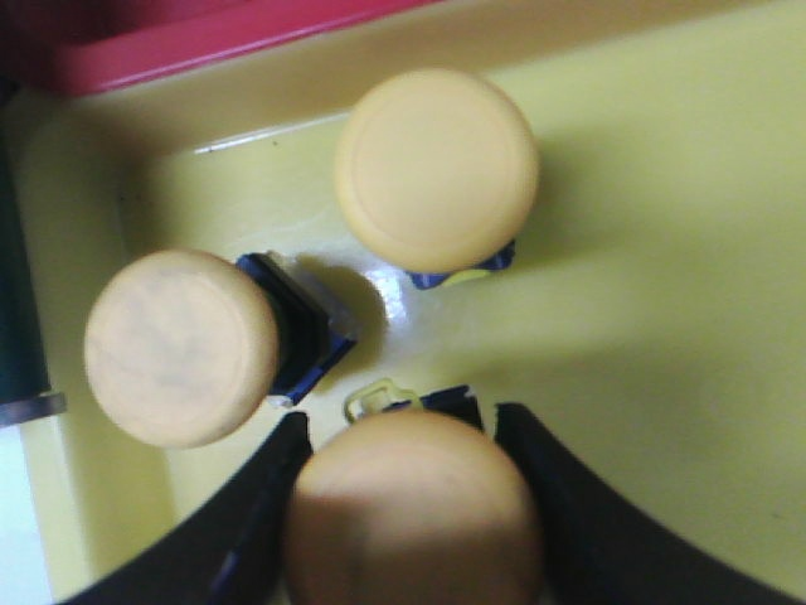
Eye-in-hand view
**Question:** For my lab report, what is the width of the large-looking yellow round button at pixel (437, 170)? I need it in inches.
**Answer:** 1.5

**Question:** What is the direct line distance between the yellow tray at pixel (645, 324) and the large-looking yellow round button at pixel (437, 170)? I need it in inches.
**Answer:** 4.0

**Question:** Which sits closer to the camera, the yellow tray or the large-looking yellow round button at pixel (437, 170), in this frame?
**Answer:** large-looking yellow round button

